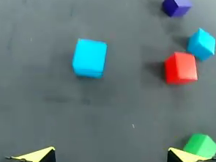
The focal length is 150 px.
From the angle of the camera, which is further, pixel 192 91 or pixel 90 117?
pixel 192 91

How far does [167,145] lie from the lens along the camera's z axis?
0.169 meters

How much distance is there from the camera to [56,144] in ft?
0.517

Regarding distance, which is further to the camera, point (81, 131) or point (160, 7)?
point (160, 7)

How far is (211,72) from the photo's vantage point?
0.201 m

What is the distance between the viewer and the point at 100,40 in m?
0.193

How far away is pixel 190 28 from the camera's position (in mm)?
216

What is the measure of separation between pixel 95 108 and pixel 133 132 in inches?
2.03

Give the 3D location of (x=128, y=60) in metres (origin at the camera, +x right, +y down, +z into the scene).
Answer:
(0.025, -0.026, 0.190)

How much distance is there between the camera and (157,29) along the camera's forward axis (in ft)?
0.678

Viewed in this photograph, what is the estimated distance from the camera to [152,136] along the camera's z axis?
17.0cm

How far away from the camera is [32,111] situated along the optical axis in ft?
0.537

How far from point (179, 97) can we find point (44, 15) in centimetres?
21.9

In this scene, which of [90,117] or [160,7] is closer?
[90,117]

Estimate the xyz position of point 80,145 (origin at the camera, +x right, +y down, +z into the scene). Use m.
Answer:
(-0.032, 0.072, 0.160)

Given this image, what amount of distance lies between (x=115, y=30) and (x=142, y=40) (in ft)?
0.126

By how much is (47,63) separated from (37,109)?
0.057 m
